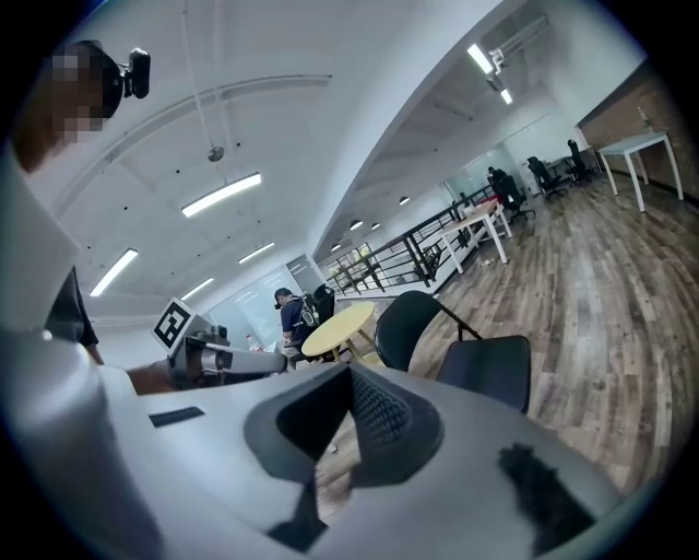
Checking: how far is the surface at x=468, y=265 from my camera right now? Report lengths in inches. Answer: About 96 in from the camera.
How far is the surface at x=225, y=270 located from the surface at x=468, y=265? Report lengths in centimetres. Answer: I get 687 cm.
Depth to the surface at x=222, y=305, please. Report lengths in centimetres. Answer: 471 cm.
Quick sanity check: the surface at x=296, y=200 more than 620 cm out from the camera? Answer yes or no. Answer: no
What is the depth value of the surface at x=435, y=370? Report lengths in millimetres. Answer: 1106 mm.
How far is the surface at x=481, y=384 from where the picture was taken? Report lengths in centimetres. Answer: Maybe 46 cm.
